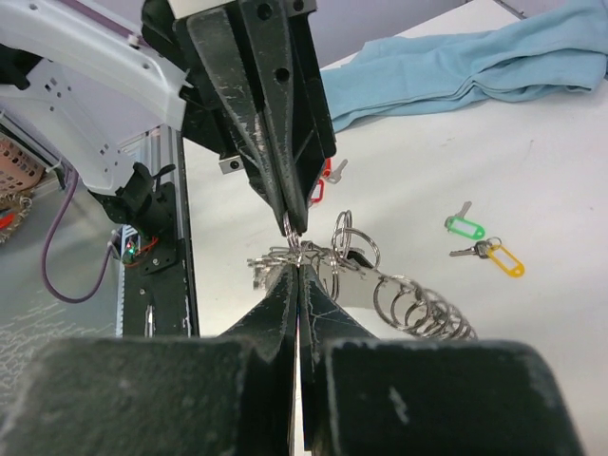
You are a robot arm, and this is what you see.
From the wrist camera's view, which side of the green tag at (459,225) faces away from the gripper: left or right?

right

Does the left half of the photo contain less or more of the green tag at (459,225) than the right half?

less

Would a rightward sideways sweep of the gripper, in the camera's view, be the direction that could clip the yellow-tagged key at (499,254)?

yes

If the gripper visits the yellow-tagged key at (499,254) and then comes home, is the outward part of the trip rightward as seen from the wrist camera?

yes

